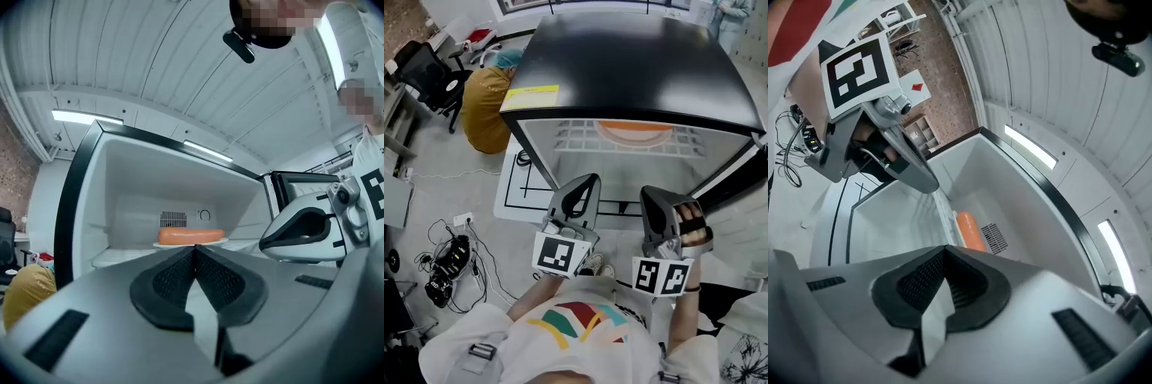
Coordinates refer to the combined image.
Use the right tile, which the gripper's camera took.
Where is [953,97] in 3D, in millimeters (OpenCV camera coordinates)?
(-84, -2170, 2140)

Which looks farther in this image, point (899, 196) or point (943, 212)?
point (899, 196)

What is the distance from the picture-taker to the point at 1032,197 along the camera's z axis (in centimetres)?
17.1

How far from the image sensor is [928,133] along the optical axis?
248.7 cm

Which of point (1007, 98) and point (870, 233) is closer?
point (870, 233)

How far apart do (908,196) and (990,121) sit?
340.1 cm

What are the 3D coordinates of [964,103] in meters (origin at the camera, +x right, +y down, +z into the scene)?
(0.176, -2.153, 2.347)

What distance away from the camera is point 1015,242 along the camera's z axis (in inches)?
11.64

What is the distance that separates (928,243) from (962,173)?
0.252m

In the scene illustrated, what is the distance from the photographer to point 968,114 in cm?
260.6

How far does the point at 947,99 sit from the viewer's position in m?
2.122

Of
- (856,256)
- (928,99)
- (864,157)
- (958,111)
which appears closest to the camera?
(864,157)

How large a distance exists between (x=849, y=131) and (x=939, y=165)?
19.9cm

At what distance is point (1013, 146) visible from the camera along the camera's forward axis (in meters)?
2.704

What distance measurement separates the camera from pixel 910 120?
2.142 m

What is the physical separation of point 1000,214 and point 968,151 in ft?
0.695

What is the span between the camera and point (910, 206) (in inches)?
12.32
